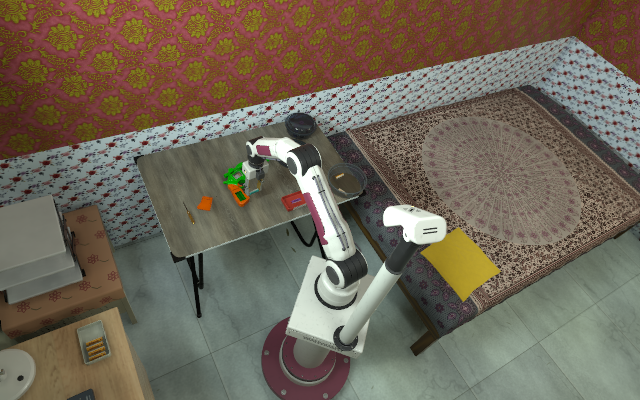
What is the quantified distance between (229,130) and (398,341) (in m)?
1.526

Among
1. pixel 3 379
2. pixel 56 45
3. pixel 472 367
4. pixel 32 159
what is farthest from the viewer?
pixel 472 367

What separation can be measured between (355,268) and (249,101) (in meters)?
1.111

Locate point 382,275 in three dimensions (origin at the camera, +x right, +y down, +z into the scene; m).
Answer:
(0.159, 0.192, 1.069)

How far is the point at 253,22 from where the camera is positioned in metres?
1.765

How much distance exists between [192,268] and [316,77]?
1193 mm

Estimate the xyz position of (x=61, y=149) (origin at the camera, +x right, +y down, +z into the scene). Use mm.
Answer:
(-1098, -215, 1782)

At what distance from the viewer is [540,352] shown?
255.8 cm

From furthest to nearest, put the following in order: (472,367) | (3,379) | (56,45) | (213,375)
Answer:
(472,367) > (213,375) > (56,45) > (3,379)

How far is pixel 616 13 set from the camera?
2968 millimetres

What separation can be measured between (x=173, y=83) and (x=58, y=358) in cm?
112.7

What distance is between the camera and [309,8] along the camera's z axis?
6.068ft

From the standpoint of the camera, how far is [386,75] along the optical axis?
2.485 m

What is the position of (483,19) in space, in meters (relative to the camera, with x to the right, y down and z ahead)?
(0.986, -1.088, 2.529)

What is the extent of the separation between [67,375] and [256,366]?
1.061 m

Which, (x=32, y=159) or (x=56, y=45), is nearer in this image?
(x=56, y=45)

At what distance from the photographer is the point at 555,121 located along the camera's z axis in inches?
125.77

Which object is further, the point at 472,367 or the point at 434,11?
the point at 472,367

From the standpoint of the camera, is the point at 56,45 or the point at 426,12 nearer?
the point at 56,45

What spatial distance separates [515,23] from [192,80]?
2.130 m

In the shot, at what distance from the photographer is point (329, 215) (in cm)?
136.9

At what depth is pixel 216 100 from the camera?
199.3 cm

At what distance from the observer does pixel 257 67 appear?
1961 mm
